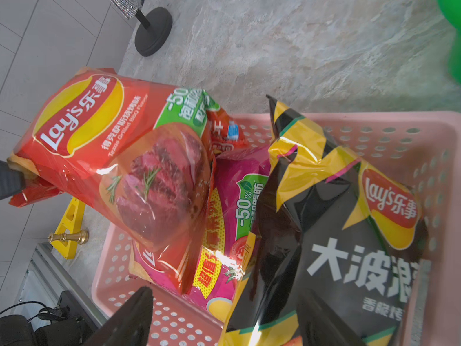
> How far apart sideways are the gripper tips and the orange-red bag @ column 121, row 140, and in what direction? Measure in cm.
7.3 centimetres to the left.
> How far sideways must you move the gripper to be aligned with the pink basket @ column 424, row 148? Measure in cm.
Something like 15.9 centimetres to the right.
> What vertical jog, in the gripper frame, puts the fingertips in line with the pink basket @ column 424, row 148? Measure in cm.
Move 4.2 centimetres up.
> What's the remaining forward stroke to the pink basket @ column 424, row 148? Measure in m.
0.090 metres or so.
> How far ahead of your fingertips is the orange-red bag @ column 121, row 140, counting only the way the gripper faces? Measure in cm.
Looks like 7.1 centimetres.
